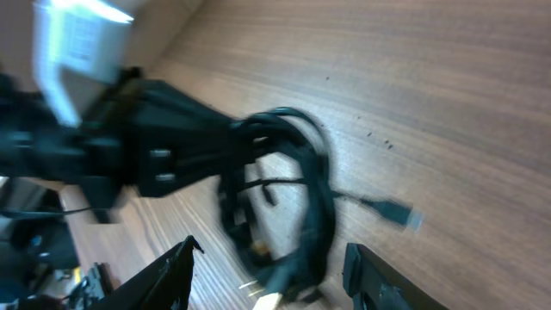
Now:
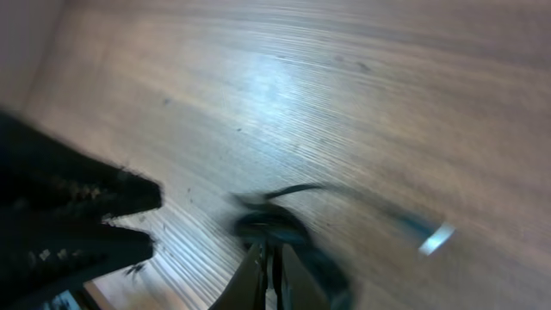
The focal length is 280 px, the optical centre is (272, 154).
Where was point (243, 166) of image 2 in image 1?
[273, 209]
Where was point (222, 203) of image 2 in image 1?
hidden
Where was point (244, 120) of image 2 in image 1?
[282, 170]
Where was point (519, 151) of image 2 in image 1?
[517, 242]
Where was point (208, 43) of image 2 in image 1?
[266, 104]
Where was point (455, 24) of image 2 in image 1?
[471, 124]
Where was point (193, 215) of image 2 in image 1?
[222, 243]
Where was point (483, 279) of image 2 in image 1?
out of view
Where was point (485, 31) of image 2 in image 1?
[496, 134]
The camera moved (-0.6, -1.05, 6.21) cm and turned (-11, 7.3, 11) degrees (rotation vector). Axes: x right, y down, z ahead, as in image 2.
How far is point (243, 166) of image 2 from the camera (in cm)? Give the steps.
Match in image 1: (273, 209)
Lens distortion: small
With the camera's turn undone = (273, 209) rotated by (11, -7.3, -11) degrees = (243, 157)
Parallax in y = 157 - 166 = -9 px, too small to triangulate
Depth by eye: about 35.6 cm
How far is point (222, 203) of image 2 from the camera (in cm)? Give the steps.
Match in image 1: hidden, so can't triangulate
Depth by eye: about 36.2 cm
